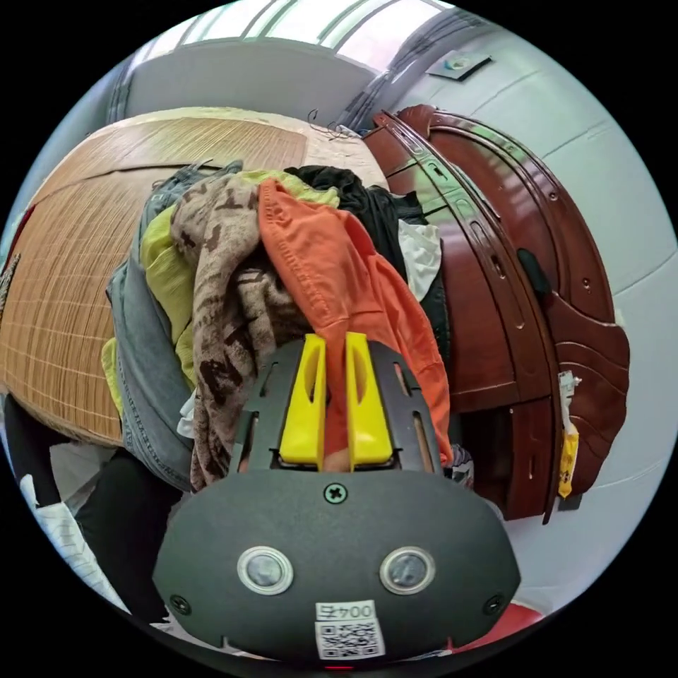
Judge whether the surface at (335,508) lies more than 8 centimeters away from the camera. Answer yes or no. no
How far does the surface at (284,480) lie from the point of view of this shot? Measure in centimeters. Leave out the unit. 4.7
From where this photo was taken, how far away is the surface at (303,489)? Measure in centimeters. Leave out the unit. 4.6
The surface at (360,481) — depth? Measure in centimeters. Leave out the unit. 4.8
